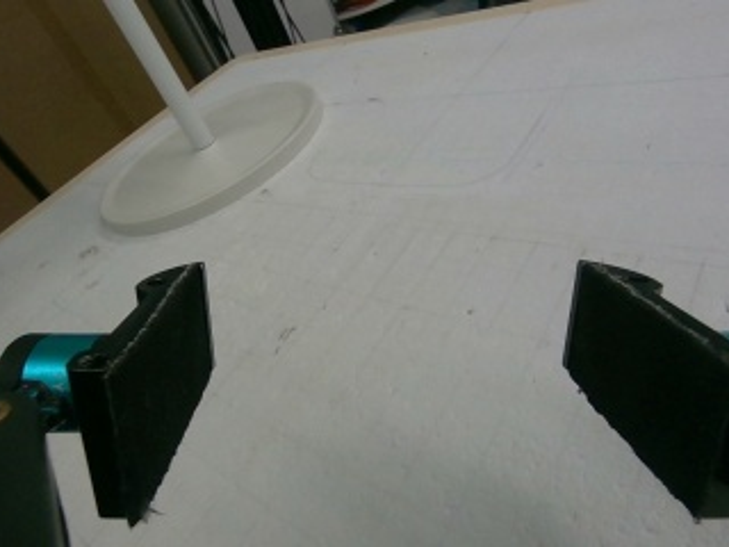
Tell me whether pixel (600, 162) is closer to the camera than pixel (427, 176). (yes/no)
Answer: yes
Check whether the distance from the camera to pixel (30, 363) exceeds 30 mm. (yes/no)
Answer: yes
Can you measure pixel (30, 363) to pixel (329, 313)? Roughly is fine.
Answer: approx. 157 mm
Depth of pixel (274, 90) from the viewer? Roughly is fine.
Answer: approx. 462 mm
How far away from the viewer does pixel (329, 313) sit? Roughly is fine.
Answer: approx. 227 mm
